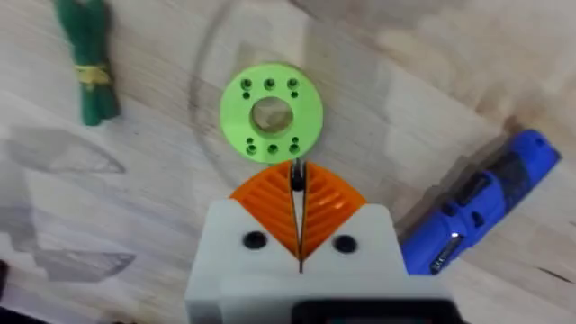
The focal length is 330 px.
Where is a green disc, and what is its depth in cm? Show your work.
Position in the image: (266, 81)
Opposite edges: (220, 113), (322, 113)
Span in pixels = 322 - 220 = 102 px
Real span: about 8.7 cm
Depth = focal length * real span / span in pixels = 330 * 8.7 / 102 = 28.1 cm
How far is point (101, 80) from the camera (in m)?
0.271
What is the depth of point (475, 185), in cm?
30.4
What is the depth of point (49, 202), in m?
0.336
